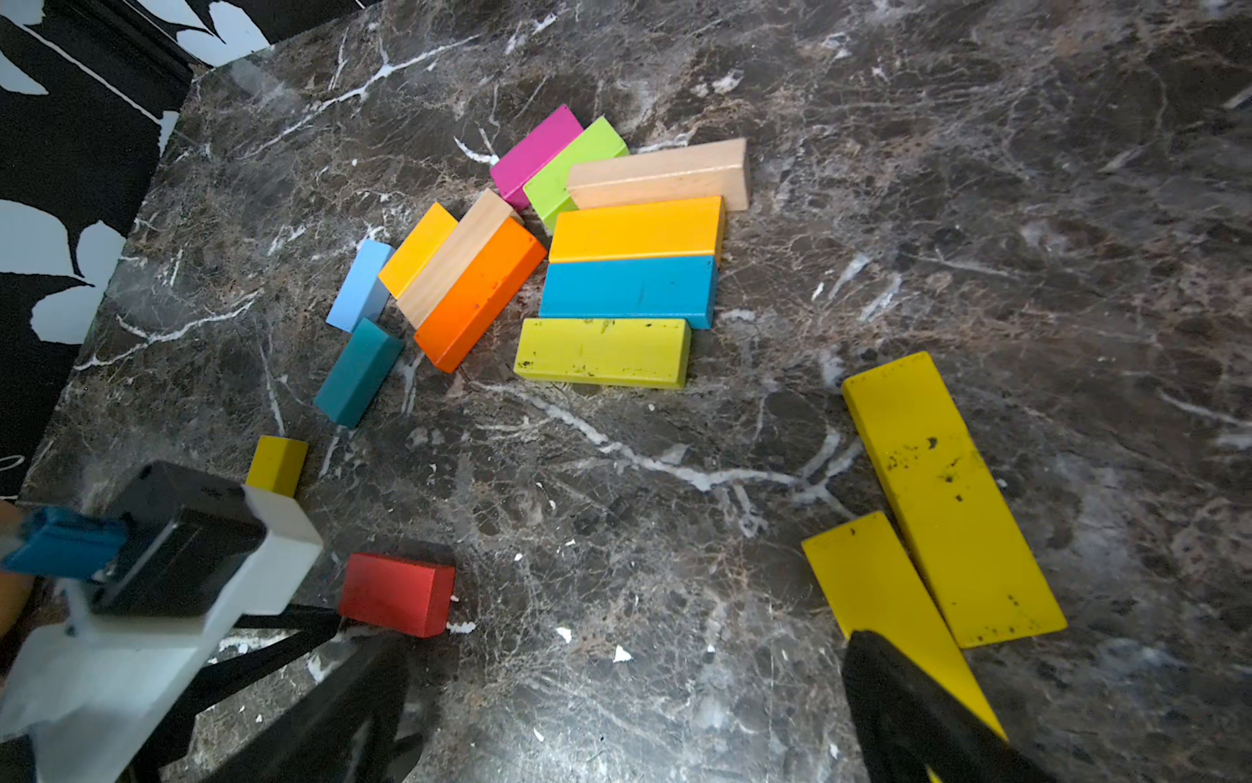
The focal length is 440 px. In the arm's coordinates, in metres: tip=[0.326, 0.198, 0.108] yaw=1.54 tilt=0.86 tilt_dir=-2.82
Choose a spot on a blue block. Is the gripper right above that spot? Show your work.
Blue block: pixel (641, 286)
Going straight down, the gripper lands at: (708, 612)
Gap right in the image ≈ -0.021 m
Gap up in the image ≈ 0.136 m
Image right, in the arm's axes = (cos(yaw), sin(yaw)) = (cos(1.54), sin(1.54)) = (0.031, 1.000)
Image up, in the arm's axes = (-sin(yaw), cos(yaw)) = (-1.000, 0.031)
Move = gap right × image right + gap up × image up = -0.021 × (0.031, 1.000) + 0.136 × (-1.000, 0.031) = (-0.137, -0.017) m
Goal = tip + move = (0.326, 0.198) + (-0.137, -0.017) = (0.189, 0.181) m
Length of the move = √((-0.137)² + (-0.017)²) = 0.138 m
Lined up (within 0.02 m)? 0.138 ≥ 0.02, so no
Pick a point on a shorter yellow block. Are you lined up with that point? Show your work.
Shorter yellow block: pixel (280, 455)
Going straight down, the gripper lands at: (708, 612)
Gap right in the image ≈ -0.263 m
Gap up in the image ≈ 0.076 m
Image right, in the arm's axes = (cos(yaw), sin(yaw)) = (cos(1.54), sin(1.54)) = (0.031, 1.000)
Image up, in the arm's axes = (-sin(yaw), cos(yaw)) = (-1.000, 0.031)
Move = gap right × image right + gap up × image up = -0.263 × (0.031, 1.000) + 0.076 × (-1.000, 0.031) = (-0.084, -0.261) m
Goal = tip + move = (0.326, 0.198) + (-0.084, -0.261) = (0.242, -0.063) m
Length of the move = √((-0.084)² + (-0.261)²) = 0.274 m
Lined up (within 0.02 m)? 0.274 ≥ 0.02, so no
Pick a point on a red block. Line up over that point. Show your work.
Red block: pixel (398, 594)
Going straight down, the gripper lands at: (708, 612)
Gap right in the image ≈ -0.152 m
Gap up in the image ≈ 0.002 m
Image right, in the arm's axes = (cos(yaw), sin(yaw)) = (cos(1.54), sin(1.54)) = (0.031, 1.000)
Image up, in the arm's axes = (-sin(yaw), cos(yaw)) = (-1.000, 0.031)
Move = gap right × image right + gap up × image up = -0.152 × (0.031, 1.000) + 0.002 × (-1.000, 0.031) = (-0.007, -0.152) m
Goal = tip + move = (0.326, 0.198) + (-0.007, -0.152) = (0.319, 0.046) m
Length of the move = √((-0.007)² + (-0.152)²) = 0.152 m
Lined up before moving (within 0.02 m)? 0.152 ≥ 0.02, so no
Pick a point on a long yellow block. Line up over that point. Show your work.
Long yellow block: pixel (962, 536)
Going straight down, the gripper lands at: (708, 612)
Gap right in the image ≈ 0.088 m
Gap up in the image ≈ 0.026 m
Image right, in the arm's axes = (cos(yaw), sin(yaw)) = (cos(1.54), sin(1.54)) = (0.031, 1.000)
Image up, in the arm's axes = (-sin(yaw), cos(yaw)) = (-1.000, 0.031)
Move = gap right × image right + gap up × image up = 0.088 × (0.031, 1.000) + 0.026 × (-1.000, 0.031) = (-0.023, 0.089) m
Goal = tip + move = (0.326, 0.198) + (-0.023, 0.089) = (0.303, 0.287) m
Length of the move = √((-0.023)² + 0.089²) = 0.092 m
Lined up before moving (within 0.02 m)? 0.092 ≥ 0.02, so no
